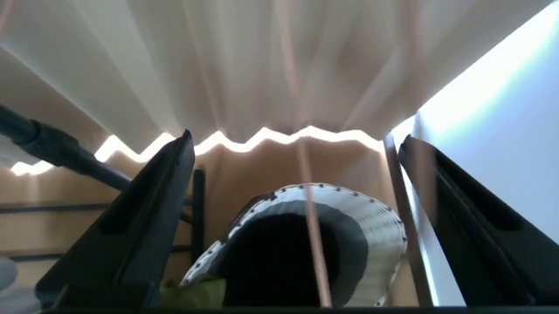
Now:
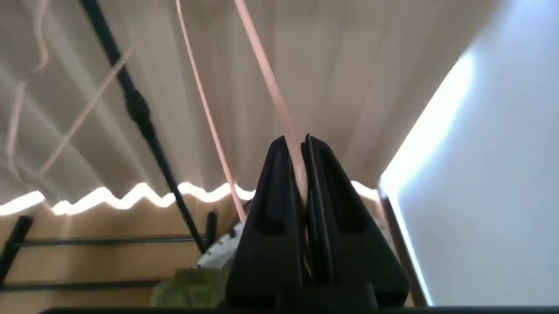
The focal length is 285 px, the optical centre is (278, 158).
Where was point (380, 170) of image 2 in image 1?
[393, 123]
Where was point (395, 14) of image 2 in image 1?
out of view
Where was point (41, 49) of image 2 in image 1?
out of view
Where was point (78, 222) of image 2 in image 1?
[45, 183]
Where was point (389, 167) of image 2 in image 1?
[406, 121]
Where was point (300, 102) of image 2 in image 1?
[309, 49]
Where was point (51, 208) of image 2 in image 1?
[9, 169]
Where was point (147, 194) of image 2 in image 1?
[120, 147]
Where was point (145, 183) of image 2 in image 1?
[115, 136]
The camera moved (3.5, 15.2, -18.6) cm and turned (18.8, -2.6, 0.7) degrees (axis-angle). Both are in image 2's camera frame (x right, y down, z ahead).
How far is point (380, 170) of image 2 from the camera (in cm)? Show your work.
In image 1: (393, 123)
Lens distortion: small
With the camera's turn undone = (393, 123) rotated by (-18.8, 2.6, -0.7) degrees = (410, 216)
Shift in y = 216 - 170 = 46 px
Pixels from centre = 216 - 158 = 58 px
Depth = (focal length * move down - pixels from centre * move ahead) / shift = (285 * 15.2 - 58 * (-18.6)) / 46 = (4332 - (-1078.8)) / 46 = 5410.8 / 46 = 117.6 cm
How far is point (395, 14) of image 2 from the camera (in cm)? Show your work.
In image 1: out of view, so can't triangulate
Estimated depth ≈ 72.1 cm
